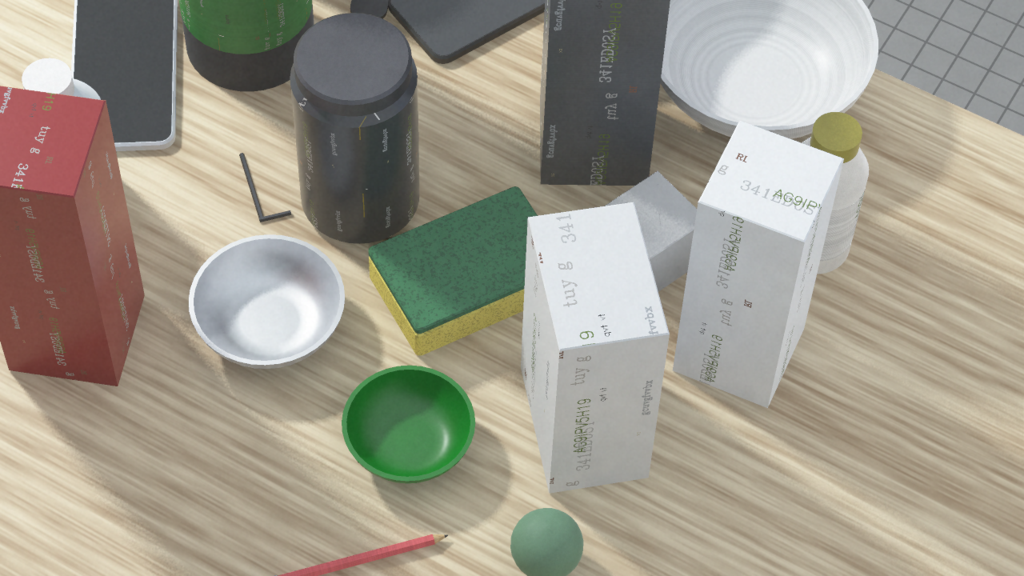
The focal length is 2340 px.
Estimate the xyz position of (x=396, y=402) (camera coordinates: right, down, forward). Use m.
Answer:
(-0.071, 0.070, 1.433)

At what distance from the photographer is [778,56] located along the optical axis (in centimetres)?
159.3

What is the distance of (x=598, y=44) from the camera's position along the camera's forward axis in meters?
1.413

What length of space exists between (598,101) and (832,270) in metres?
0.190

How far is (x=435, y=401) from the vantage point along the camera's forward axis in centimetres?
143.1

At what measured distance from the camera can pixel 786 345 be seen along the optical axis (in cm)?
140.6

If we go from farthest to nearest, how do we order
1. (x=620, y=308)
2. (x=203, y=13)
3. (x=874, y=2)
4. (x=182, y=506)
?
(x=874, y=2) > (x=203, y=13) > (x=182, y=506) > (x=620, y=308)

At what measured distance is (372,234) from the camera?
1492mm

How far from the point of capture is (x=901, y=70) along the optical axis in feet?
7.901

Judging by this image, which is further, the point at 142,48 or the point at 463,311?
the point at 142,48

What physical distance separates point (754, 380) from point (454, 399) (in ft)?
0.600

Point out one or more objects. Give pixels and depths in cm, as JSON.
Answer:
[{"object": "jar", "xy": [356, 127], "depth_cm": 139.6}]

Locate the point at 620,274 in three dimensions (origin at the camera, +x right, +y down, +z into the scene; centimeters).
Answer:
(6.0, -0.7, 129.9)

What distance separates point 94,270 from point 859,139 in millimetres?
462

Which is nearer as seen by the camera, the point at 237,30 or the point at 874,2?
the point at 237,30

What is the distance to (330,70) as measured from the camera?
139.4 cm

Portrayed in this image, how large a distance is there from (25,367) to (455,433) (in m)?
0.270

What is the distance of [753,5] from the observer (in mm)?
1602
